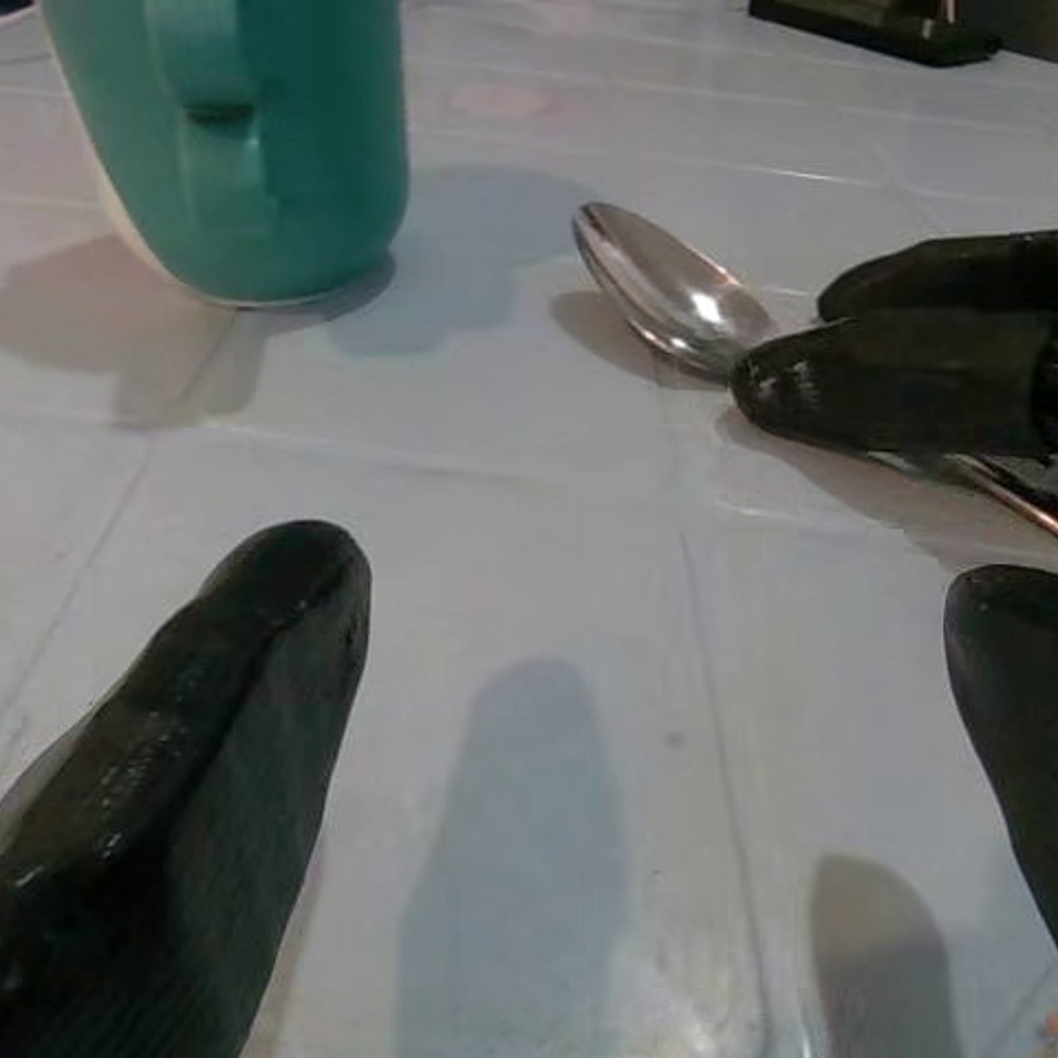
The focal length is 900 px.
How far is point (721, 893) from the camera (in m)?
0.12
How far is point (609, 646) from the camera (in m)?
0.15
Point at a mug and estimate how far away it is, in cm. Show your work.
Position in the image: (245, 120)
Opposite edges: (95, 152), (404, 152)
Apparent size = 404 - 95 = 309 px
Physical size ≈ 6.8 cm
Distance = focal length · physical size / apparent size = 900 · 6.8 / 309 = 19.8 cm
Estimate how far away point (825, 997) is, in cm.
11.2
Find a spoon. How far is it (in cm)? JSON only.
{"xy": [677, 296], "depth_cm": 23.0}
